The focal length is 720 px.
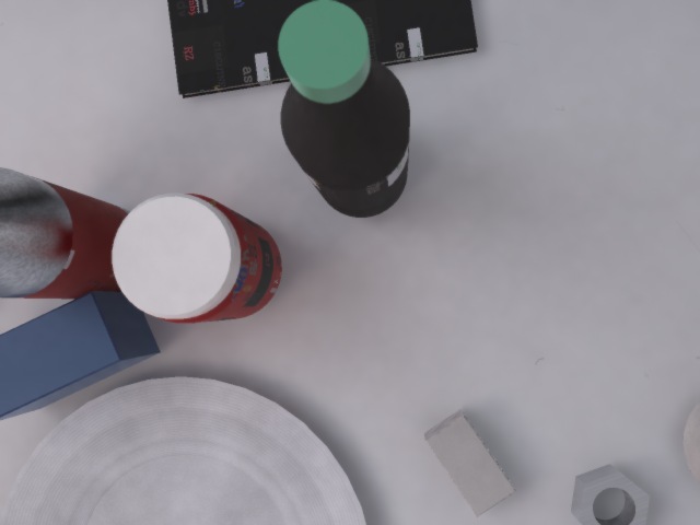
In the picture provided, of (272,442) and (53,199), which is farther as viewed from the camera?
(272,442)

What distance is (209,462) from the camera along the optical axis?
45.9 centimetres

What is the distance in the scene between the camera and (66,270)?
1.197 ft

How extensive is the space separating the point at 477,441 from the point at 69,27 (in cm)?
38.1

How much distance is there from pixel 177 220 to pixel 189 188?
0.443 feet

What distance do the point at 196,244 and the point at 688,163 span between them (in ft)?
1.024

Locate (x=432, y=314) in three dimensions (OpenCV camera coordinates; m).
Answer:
(0.053, 0.033, 0.459)

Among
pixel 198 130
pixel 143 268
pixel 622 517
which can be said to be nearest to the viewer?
pixel 143 268

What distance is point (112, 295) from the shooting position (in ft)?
1.418

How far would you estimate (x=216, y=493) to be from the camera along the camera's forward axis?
45.8 cm

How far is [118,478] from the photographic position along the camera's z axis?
463 mm

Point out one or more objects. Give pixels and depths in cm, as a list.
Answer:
- jar (195, 260): 34.3 cm
- bottle (342, 111): 26.6 cm
- block (70, 350): 40.6 cm
- nut (601, 482): 42.6 cm

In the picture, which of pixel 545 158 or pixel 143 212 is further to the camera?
pixel 545 158

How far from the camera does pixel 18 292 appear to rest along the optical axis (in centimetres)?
34.5

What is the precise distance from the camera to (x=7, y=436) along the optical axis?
474 millimetres

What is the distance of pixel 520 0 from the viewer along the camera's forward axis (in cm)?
46.6

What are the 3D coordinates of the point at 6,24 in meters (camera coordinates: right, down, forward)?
(-0.235, -0.163, 0.491)

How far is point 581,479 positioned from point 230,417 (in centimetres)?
21.9
